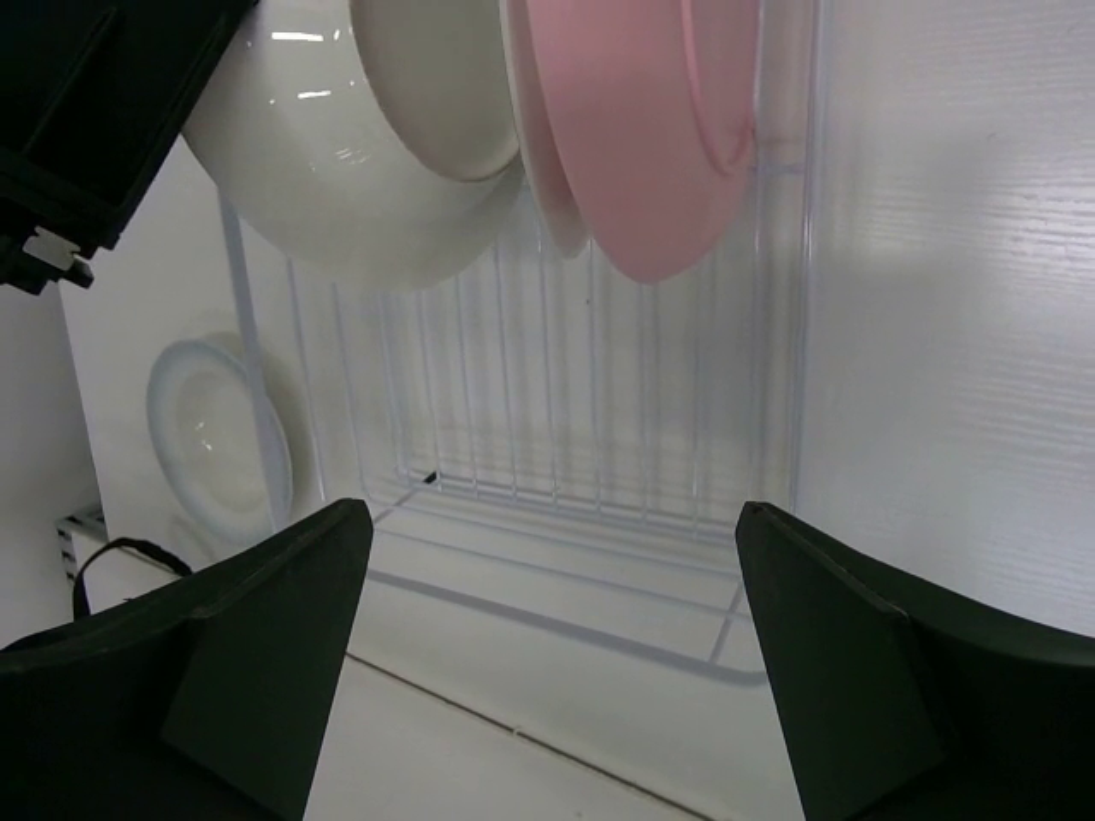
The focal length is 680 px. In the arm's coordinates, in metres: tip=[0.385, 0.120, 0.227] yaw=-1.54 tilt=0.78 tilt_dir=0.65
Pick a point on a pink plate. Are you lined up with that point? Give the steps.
Pink plate: at (644, 77)
Spot straight below the gripper: (783, 361)
Gap right in the image ≈ -0.002 m
Gap up in the image ≈ 0.100 m
Image right, in the arm's axes = (cos(yaw), sin(yaw)) = (cos(-1.54), sin(-1.54)) = (0.031, -1.000)
Image up, in the arm's axes = (-sin(yaw), cos(yaw)) = (1.000, 0.031)
Move = gap right · image right + gap up · image up = -0.002 · (0.031, -1.000) + 0.100 · (1.000, 0.031) = (0.100, 0.005) m
Target = tip + move = (0.385, 0.120) + (0.100, 0.005) = (0.485, 0.125) m
Length of the move = √(0.100² + 0.005²) = 0.100 m
Lined up (within 0.02 m)? 0.100 ≥ 0.02, so no
